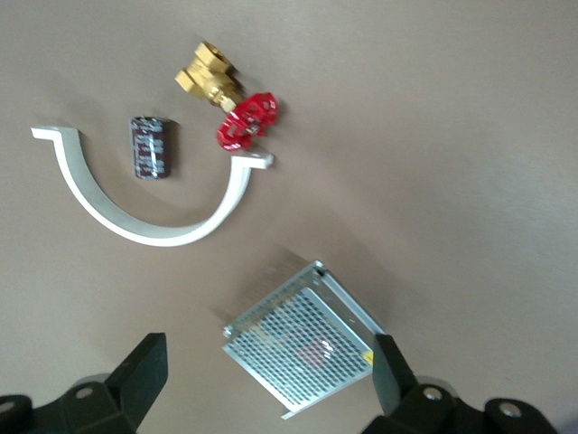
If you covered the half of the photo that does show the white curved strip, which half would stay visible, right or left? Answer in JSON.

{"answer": "right"}

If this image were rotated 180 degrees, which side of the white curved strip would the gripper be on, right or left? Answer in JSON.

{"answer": "left"}

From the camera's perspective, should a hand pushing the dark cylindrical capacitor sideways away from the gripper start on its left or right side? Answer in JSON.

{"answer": "right"}

